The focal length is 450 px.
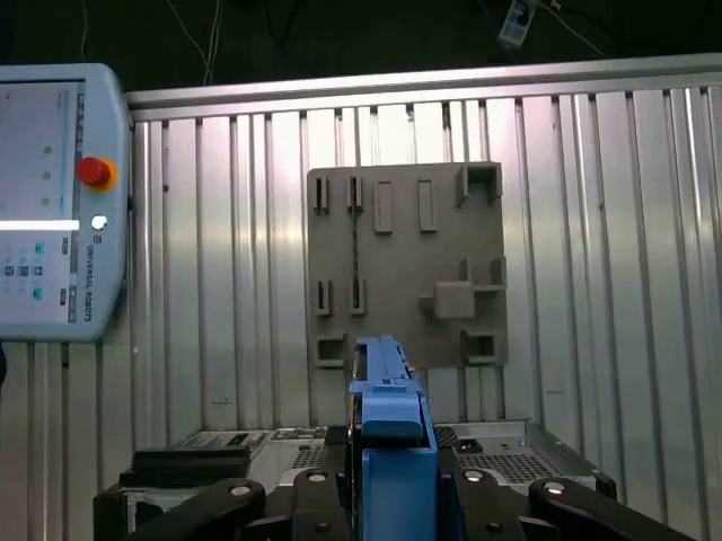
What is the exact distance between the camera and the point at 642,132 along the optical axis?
0.48m

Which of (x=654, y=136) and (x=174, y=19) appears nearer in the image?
(x=654, y=136)

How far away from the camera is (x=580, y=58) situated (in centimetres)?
132.1

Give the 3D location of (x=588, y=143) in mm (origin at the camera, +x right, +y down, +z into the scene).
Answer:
(252, -144, 486)

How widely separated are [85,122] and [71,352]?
25.4cm

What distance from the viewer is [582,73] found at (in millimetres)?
489

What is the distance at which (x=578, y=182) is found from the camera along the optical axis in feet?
1.60

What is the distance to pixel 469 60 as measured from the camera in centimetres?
133.8

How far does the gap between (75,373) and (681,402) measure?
65.8 centimetres

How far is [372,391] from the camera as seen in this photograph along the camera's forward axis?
0.501 ft

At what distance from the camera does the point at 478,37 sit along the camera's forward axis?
1.34 m

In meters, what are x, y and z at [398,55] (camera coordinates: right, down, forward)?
(0.123, -0.668, 1.354)

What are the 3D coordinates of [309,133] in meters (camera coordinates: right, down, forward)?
(-0.055, -0.160, 0.503)

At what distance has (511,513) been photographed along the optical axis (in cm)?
9.8

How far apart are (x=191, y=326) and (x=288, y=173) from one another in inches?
7.95

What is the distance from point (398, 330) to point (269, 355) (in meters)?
0.14

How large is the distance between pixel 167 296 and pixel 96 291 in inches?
2.76

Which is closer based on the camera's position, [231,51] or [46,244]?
[46,244]

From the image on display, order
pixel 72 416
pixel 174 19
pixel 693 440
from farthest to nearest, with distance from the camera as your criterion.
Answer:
1. pixel 174 19
2. pixel 72 416
3. pixel 693 440

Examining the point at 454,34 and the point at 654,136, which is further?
the point at 454,34

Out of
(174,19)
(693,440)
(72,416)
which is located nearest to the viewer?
(693,440)

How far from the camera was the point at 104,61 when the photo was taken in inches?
56.30

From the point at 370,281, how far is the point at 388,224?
63 mm
